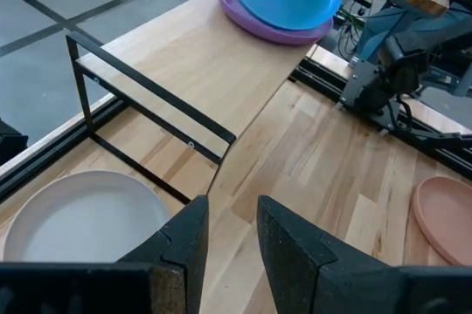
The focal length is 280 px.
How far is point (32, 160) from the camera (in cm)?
37.3
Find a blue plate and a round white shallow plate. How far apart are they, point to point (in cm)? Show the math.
Blue plate: pixel (289, 14), depth ≈ 41.5 cm
Round white shallow plate: pixel (95, 213), depth ≈ 36.7 cm
Gap in the image plane ≈ 39.0 cm
Depth gap = 41.5 - 36.7 = 4.8 cm
Straight-line distance = sqrt(gap in the image plane^2 + depth gap^2) = sqrt(39.0^2 + 4.8^2) = 39.3 cm
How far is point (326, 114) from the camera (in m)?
0.595
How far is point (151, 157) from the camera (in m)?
0.437
